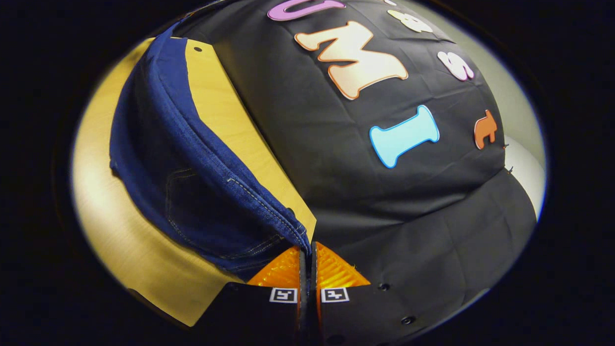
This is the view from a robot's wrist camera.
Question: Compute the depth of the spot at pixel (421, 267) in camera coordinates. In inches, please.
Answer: 15.4 inches

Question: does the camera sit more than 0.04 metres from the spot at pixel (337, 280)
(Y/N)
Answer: Y

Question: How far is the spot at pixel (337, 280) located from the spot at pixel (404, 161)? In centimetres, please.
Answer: 52.8 centimetres

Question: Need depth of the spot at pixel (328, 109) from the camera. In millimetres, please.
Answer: 438 millimetres

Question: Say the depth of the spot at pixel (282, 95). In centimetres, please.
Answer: 44.2 centimetres

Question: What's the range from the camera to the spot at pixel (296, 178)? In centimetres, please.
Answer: 55.9 centimetres

